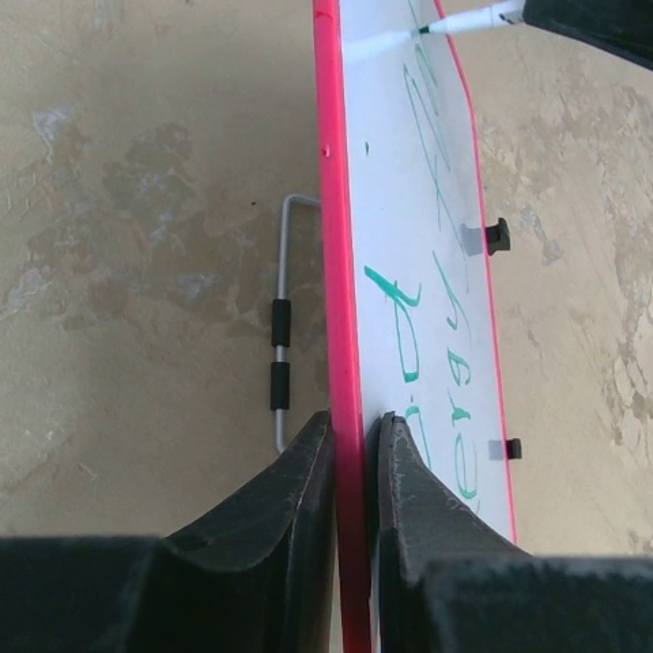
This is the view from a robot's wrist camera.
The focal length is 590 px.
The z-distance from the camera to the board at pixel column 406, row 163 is 7.9 inches.
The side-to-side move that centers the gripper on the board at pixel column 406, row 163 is 0.5 inches right.
